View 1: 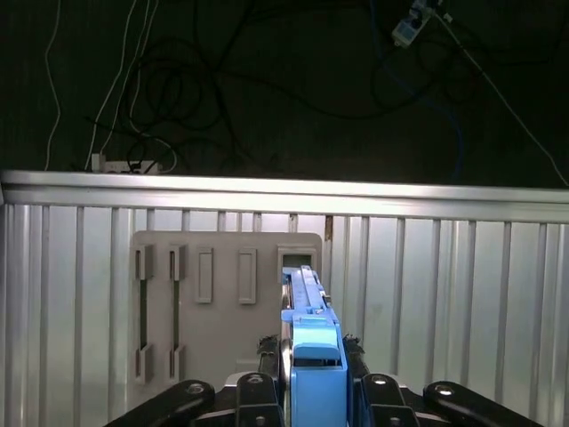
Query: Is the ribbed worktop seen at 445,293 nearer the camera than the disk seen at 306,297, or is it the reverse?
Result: the disk
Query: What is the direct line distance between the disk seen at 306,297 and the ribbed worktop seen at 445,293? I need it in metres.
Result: 0.270 m
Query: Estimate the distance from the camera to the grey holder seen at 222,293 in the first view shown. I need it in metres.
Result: 0.382 m
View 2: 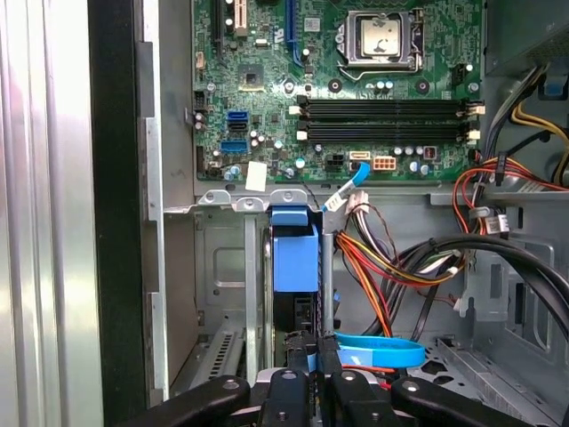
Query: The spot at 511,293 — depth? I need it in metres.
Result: 0.318 m
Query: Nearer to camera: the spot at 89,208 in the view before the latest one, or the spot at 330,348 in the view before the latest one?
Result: the spot at 330,348 in the view before the latest one
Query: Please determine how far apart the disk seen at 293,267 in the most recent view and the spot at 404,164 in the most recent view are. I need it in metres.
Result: 0.184 m
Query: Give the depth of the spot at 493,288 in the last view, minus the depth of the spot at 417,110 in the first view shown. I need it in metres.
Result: -0.947 m
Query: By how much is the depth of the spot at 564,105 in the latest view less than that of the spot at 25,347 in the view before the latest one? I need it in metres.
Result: 0.081 m
